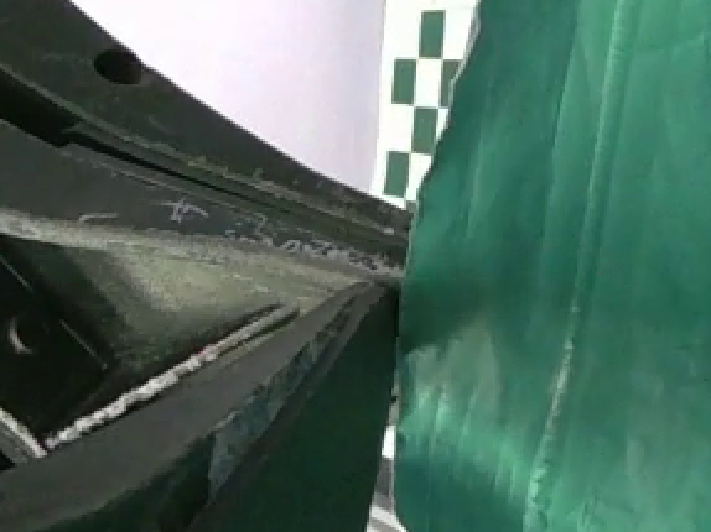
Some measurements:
camera to pixel <149, 40> longer than camera to pixel <23, 218>?
=> yep
From the camera, how far is pixel <375, 347>, in cm?
=> 13.9 centimeters
Distance of pixel <697, 510> from the lens, in cm?
=> 13.1 centimeters
the depth at pixel <523, 382>, in cm?
=> 13.0 centimeters
Not the pixel distance, the real one: how far is pixel <23, 218> from pixel <697, 510>, in cm?
=> 9.1 centimeters
